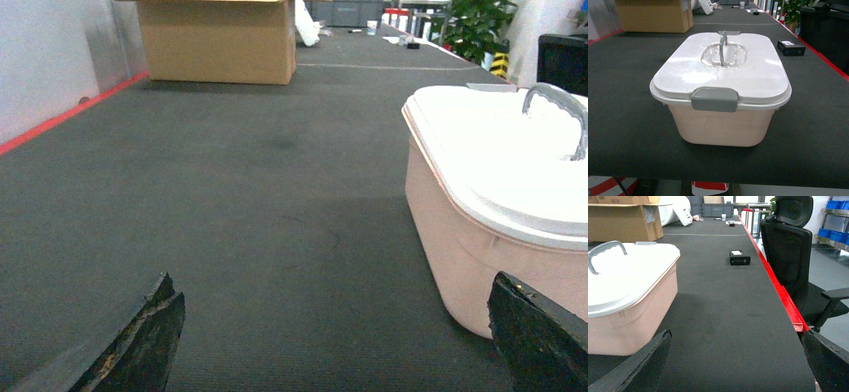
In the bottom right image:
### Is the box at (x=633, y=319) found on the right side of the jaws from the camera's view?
No

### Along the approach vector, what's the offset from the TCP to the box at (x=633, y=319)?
About 15 cm

